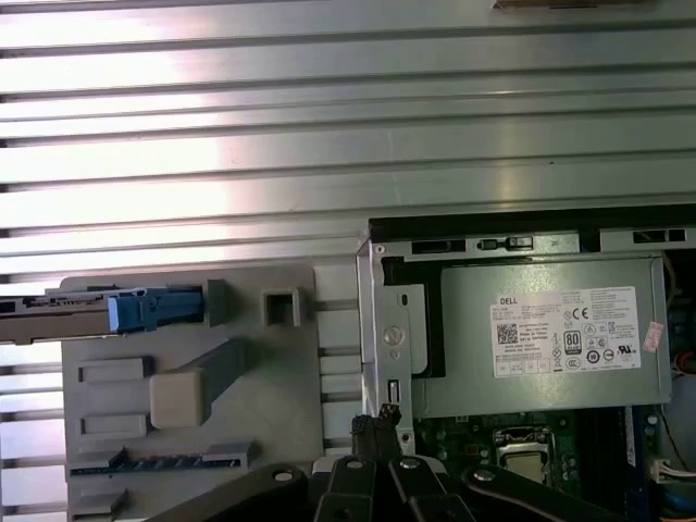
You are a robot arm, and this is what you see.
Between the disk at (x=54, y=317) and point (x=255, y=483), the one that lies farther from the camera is the disk at (x=54, y=317).
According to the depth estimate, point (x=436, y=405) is 9 inches from the camera.
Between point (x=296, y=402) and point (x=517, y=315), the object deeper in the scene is point (x=296, y=402).
